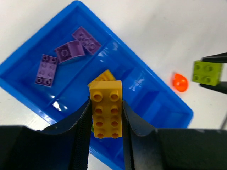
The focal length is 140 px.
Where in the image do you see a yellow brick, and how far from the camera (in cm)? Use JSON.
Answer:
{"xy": [105, 111], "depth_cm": 14.2}

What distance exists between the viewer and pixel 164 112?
0.384 meters

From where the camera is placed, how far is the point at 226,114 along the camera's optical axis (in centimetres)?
46.1

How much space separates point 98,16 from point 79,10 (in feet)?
0.328

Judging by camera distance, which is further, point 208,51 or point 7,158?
point 208,51

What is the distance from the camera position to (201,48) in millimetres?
449

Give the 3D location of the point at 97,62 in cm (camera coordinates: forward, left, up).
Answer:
(33.7, 3.8, 5.7)

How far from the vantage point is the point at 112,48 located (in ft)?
0.983

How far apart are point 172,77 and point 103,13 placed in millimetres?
262

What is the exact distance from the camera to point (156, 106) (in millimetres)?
378

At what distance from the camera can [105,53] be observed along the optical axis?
0.343 m

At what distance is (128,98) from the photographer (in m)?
0.354

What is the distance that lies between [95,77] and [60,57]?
3.59 inches

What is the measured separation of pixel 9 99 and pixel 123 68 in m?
0.259

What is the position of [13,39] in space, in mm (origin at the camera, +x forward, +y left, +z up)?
(292, 211, 98)

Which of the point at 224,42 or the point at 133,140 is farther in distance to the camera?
the point at 224,42

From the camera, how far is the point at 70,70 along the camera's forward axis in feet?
1.041

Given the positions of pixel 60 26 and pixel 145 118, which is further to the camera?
pixel 145 118
